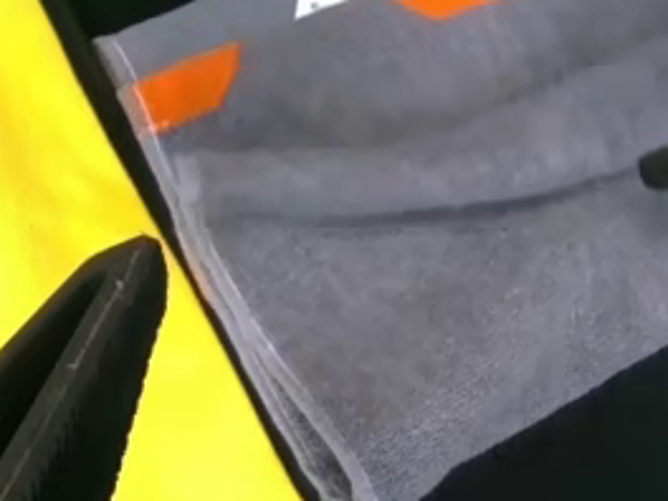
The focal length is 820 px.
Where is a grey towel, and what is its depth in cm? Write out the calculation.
Location: (449, 269)
Endpoints: (462, 15), (666, 342)
Span in pixels = √((666 − 462)² + (342 − 15)²) = 385 px
True span ≈ 15.5 cm
Depth = focal length × true span ÷ span in pixels = 820 × 15.5 ÷ 385 = 33.0 cm
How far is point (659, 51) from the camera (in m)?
0.34
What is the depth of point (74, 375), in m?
0.09
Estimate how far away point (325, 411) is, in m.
0.29
